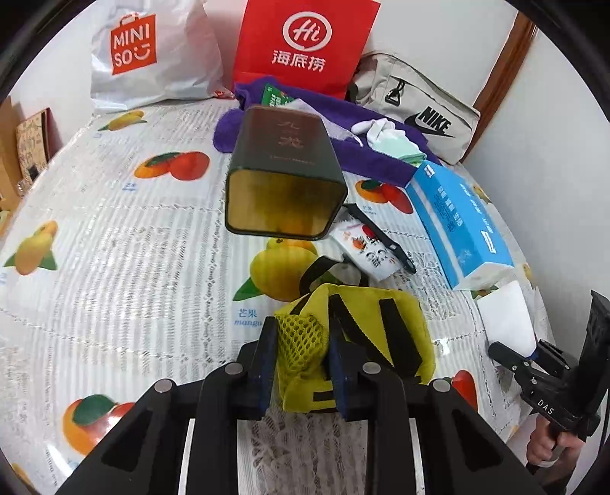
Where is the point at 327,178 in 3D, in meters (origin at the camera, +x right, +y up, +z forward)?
(0.017, 0.055, 0.142)

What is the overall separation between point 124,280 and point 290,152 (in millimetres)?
146

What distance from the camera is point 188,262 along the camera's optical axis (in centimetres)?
15.2

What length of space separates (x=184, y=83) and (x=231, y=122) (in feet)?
0.592

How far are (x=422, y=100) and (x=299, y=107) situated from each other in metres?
0.287

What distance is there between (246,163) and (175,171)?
0.116 meters

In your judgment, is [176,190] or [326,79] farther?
[326,79]

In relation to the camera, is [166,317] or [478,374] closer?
[166,317]

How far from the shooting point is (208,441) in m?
0.044

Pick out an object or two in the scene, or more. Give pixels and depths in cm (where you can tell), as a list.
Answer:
- Miniso bag [145, 57]
- sponge [507, 320]
- red bag [305, 42]
- snack packet [366, 251]: 19.7 cm
- purple towel [366, 149]: 24.5 cm
- fruit-print tablecloth [114, 248]: 13.9 cm

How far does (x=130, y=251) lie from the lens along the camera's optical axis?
0.142 metres

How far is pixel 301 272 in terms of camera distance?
173mm

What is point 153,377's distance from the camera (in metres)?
0.105

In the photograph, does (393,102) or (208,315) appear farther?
(393,102)

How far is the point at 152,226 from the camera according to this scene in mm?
159

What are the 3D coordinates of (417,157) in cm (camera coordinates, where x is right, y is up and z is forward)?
(17.3, 15.9, 29.1)

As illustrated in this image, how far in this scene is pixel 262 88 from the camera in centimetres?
29.4

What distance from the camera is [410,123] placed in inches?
15.36
